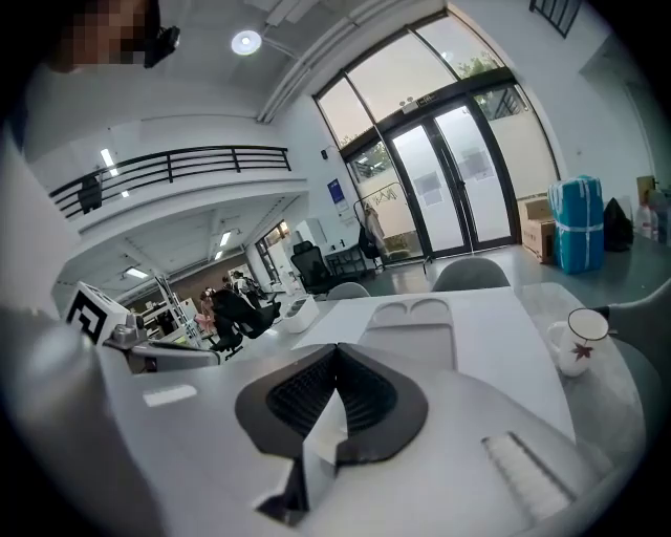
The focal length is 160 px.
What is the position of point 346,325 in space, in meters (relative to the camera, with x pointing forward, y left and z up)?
(0.557, -0.028, -0.218)

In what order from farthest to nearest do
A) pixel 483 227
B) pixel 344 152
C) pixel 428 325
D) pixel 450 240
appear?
pixel 344 152
pixel 450 240
pixel 483 227
pixel 428 325

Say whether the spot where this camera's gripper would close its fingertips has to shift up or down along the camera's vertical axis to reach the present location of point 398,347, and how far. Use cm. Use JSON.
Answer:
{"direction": "down", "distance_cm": 9.8}

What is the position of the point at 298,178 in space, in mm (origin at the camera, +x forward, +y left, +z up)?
(3174, 892, 1926)

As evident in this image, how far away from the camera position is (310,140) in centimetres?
285.9

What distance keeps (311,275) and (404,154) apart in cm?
254.0

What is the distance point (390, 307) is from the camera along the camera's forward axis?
405mm

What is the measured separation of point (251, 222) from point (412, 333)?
5246 mm

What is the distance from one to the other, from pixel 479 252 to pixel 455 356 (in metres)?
2.818

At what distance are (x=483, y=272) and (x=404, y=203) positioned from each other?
7.749 feet

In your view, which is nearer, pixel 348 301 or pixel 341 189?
pixel 348 301

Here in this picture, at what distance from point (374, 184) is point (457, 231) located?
1.686 m

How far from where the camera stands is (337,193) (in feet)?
9.893

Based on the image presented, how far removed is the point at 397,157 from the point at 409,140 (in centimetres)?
35.8

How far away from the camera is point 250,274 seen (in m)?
5.195

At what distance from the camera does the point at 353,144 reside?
8.465 ft

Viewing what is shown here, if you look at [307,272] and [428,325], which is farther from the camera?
[307,272]

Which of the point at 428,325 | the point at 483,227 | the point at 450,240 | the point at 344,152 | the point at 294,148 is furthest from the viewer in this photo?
the point at 294,148

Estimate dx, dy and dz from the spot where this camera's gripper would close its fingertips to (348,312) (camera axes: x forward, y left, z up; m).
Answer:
(0.544, -0.049, -0.141)

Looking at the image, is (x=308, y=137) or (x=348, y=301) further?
(x=308, y=137)

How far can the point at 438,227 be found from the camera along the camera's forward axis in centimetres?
236.2

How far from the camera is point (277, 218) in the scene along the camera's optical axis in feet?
15.107

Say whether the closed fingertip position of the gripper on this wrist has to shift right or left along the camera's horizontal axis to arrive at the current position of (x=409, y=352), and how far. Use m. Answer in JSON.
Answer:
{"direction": "right", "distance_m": 0.130}

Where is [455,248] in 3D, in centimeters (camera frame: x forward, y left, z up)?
(230.3, -196.6, 30.5)

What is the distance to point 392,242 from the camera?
2.979 m

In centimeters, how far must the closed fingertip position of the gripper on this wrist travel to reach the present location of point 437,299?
34.3

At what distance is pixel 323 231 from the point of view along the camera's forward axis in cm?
365.2
